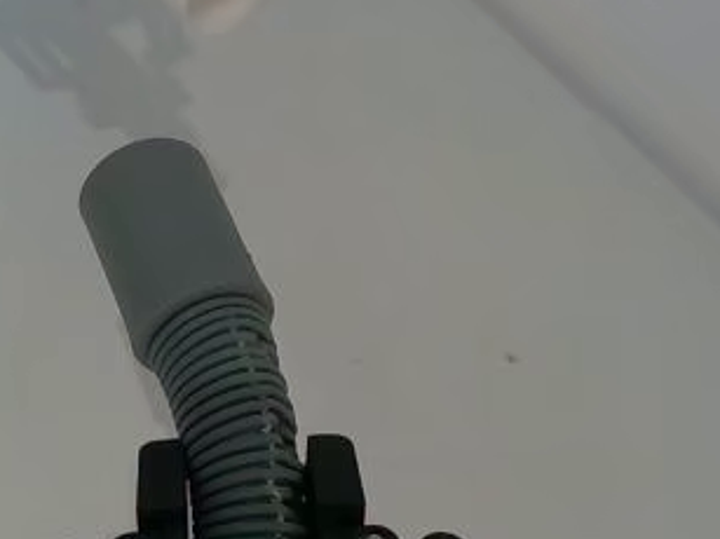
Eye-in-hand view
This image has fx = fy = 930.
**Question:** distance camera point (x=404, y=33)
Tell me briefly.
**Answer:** About 472mm from the camera.

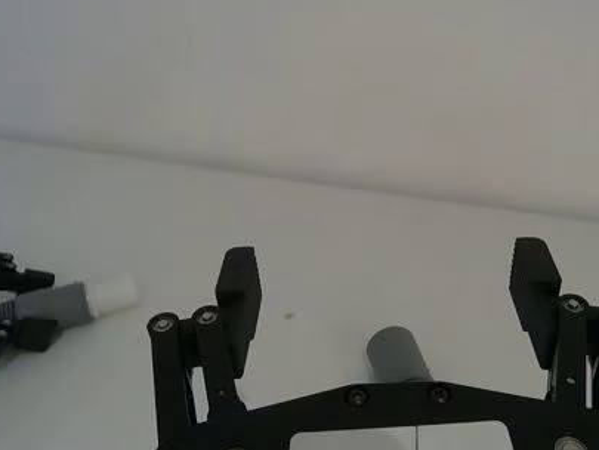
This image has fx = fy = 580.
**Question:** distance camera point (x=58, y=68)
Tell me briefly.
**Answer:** About 505mm from the camera.

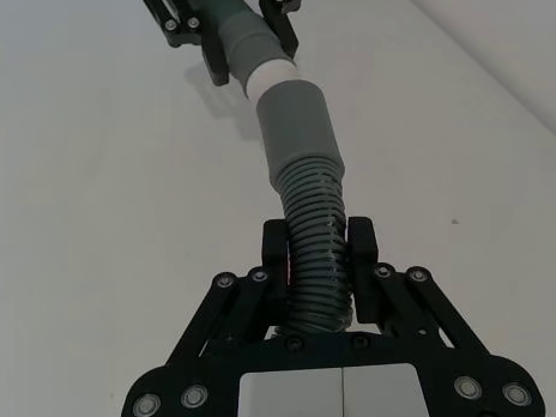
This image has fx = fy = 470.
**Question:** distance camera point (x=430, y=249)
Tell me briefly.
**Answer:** About 327mm from the camera.

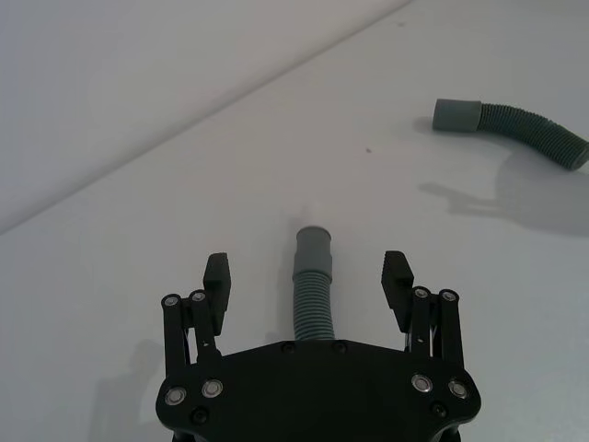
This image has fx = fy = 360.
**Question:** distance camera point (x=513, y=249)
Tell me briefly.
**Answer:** About 261mm from the camera.

